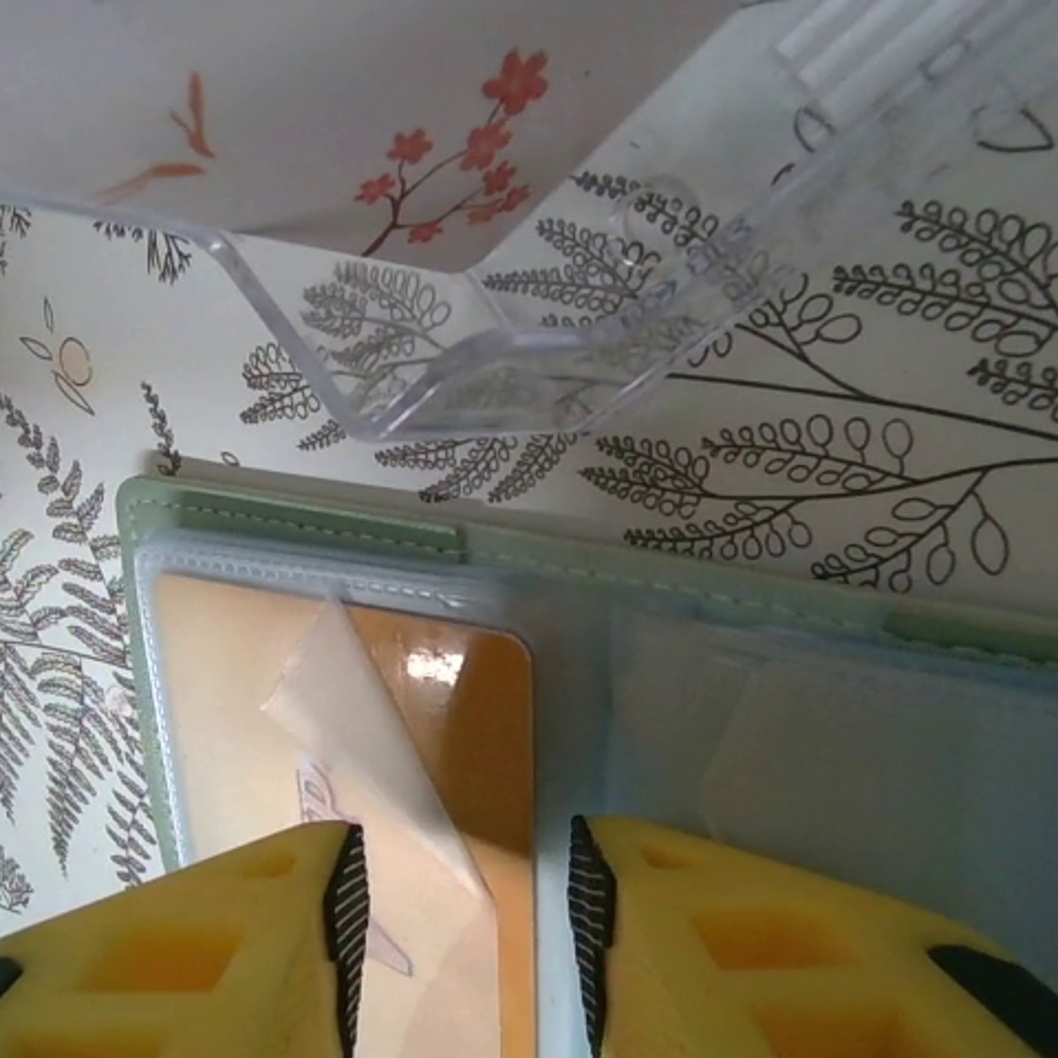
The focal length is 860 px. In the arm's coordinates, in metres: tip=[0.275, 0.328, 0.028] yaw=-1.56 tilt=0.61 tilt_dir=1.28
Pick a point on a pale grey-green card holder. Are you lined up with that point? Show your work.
Pale grey-green card holder: at (298, 530)
Going straight down, the gripper lands at: (492, 834)
Error right in the picture ≈ -0.031 m
Error up in the picture ≈ 0.030 m
Picture right, in the arm's axes = (cos(yaw), sin(yaw)) = (cos(-1.56), sin(-1.56)) = (0.011, -1.000)
Picture up, in the arm's axes = (-sin(yaw), cos(yaw)) = (1.000, 0.011)
Move = error right · picture right + error up · picture up = -0.031 · (0.011, -1.000) + 0.030 · (1.000, 0.011) = (0.030, 0.031) m
New position = tip + move = (0.275, 0.328) + (0.030, 0.031) = (0.305, 0.359) m
Distance to move = √(0.030² + 0.031²) = 0.043 m
Lined up (within 0.02 m)? 0.043 ≥ 0.02, so no
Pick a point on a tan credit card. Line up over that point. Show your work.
Tan credit card: at (463, 706)
Going straight down, the gripper lands at: (492, 834)
Error right in the picture ≈ -0.003 m
Error up in the picture ≈ 0.015 m
Picture right, in the arm's axes = (cos(yaw), sin(yaw)) = (cos(-1.56), sin(-1.56)) = (0.011, -1.000)
Picture up, in the arm's axes = (-sin(yaw), cos(yaw)) = (1.000, 0.011)
Move = error right · picture right + error up · picture up = -0.003 · (0.011, -1.000) + 0.015 · (1.000, 0.011) = (0.015, 0.003) m
New position = tip + move = (0.275, 0.328) + (0.015, 0.003) = (0.290, 0.331) m
Distance to move = √(0.015² + 0.003²) = 0.015 m
Lined up already (within 0.02 m)? 0.015 < 0.02, so yes
